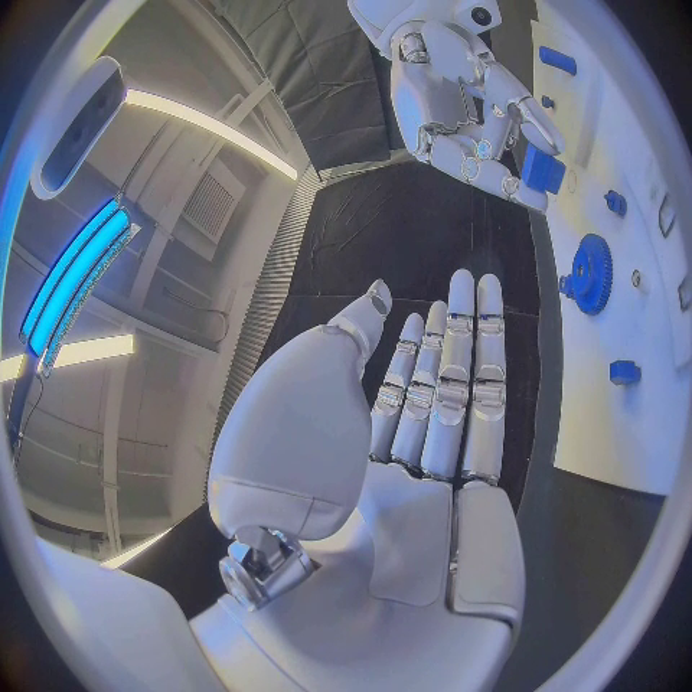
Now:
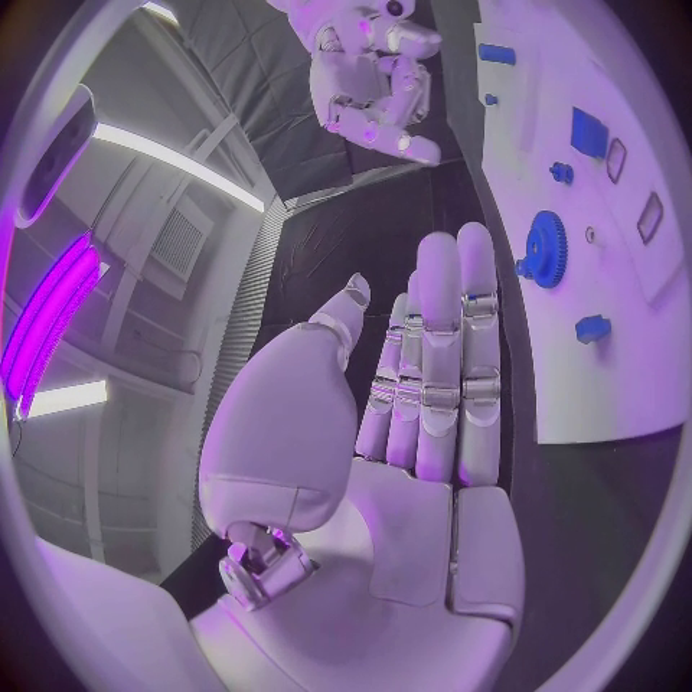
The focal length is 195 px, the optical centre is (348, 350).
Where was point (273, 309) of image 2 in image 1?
[301, 279]
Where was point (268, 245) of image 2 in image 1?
[300, 214]
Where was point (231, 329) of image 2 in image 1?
[258, 294]
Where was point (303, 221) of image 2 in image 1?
[337, 193]
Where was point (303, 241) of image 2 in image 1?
[336, 213]
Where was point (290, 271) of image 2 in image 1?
[321, 243]
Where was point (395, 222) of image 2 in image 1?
[433, 206]
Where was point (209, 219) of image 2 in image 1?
[241, 184]
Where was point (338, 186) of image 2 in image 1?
[374, 160]
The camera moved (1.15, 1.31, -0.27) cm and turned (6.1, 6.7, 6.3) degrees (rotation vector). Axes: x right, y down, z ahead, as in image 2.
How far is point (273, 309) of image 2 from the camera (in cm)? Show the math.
In image 1: (301, 279)
Lens distortion: too large to triangulate
Depth by eye ~ 118.8 cm
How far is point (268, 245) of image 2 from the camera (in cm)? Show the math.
In image 1: (300, 214)
Lens distortion: too large to triangulate
Depth by eye ~ 153.4 cm
